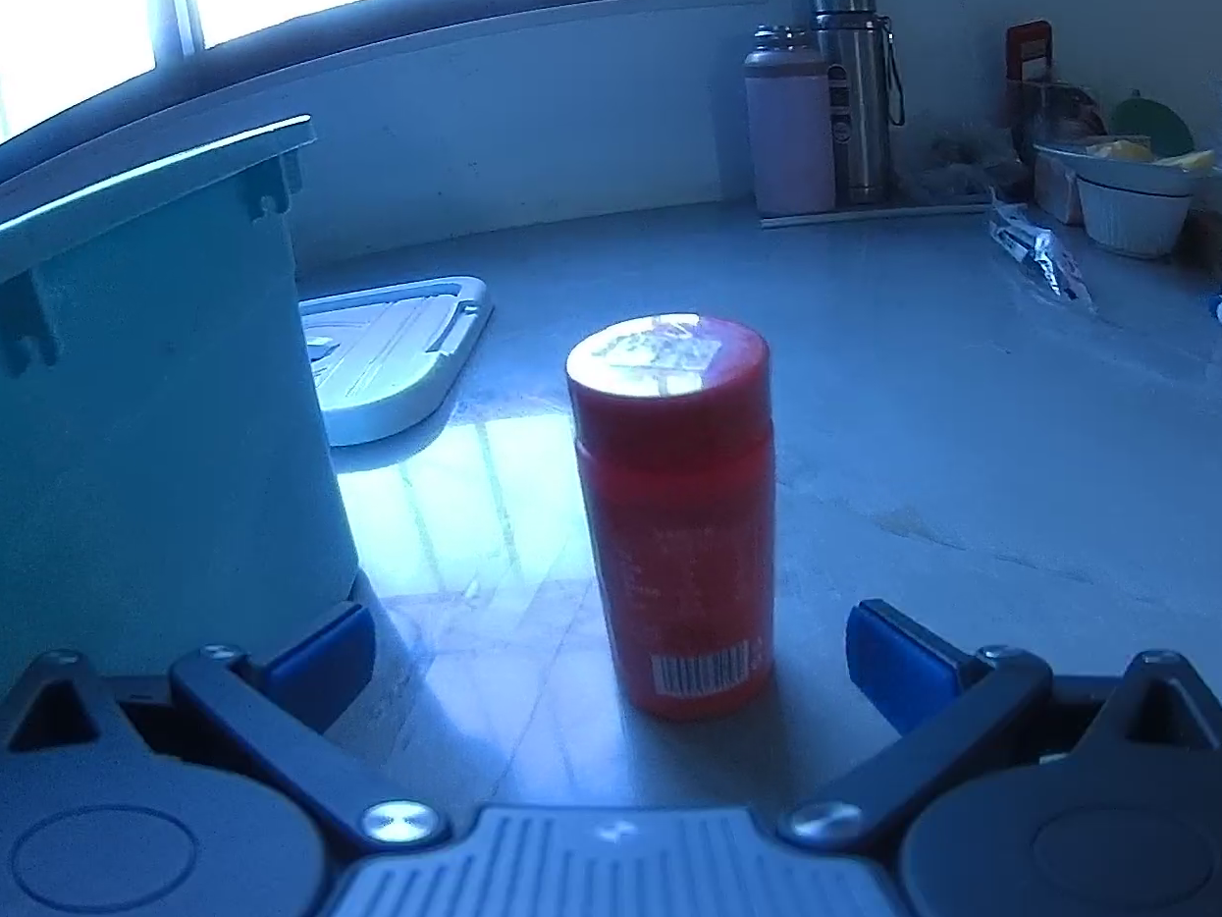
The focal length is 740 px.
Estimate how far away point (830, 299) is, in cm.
48.0
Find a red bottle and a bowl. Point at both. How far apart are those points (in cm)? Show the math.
Red bottle: at (677, 522), depth ≈ 16.8 cm
Bowl: at (1129, 193), depth ≈ 47.4 cm
Gap in the image plane ≈ 46.0 cm
Depth gap = 47.4 − 16.8 = 30.6 cm
Distance = √(gap in the image plane² + depth gap²) = √(46.0² + 30.6²) = 55.2 cm
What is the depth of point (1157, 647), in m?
0.186
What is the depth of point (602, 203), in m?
0.786
